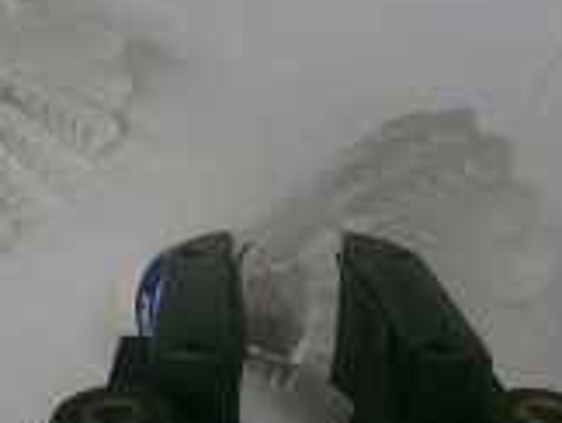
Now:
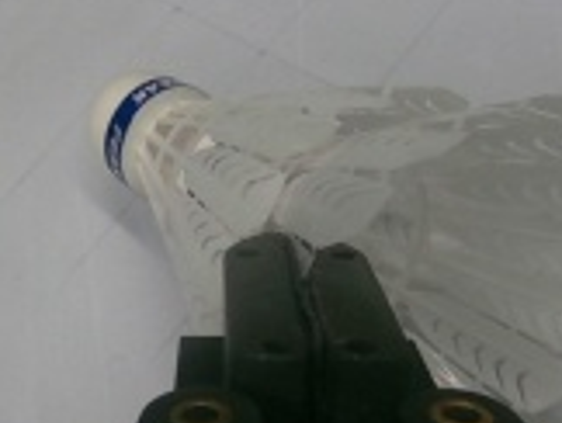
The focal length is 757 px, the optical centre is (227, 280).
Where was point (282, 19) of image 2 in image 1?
out of view
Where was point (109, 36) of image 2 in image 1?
out of view
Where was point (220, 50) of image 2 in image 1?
out of view
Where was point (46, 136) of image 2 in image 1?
out of view
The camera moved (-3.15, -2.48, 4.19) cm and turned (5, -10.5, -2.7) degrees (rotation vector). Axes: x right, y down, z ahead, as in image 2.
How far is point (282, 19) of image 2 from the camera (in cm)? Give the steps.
In image 1: out of view, so can't triangulate
Depth by eye ≈ 18.6 cm
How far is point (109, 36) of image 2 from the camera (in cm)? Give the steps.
In image 1: out of view, so can't triangulate
Depth by eye ≈ 20.0 cm
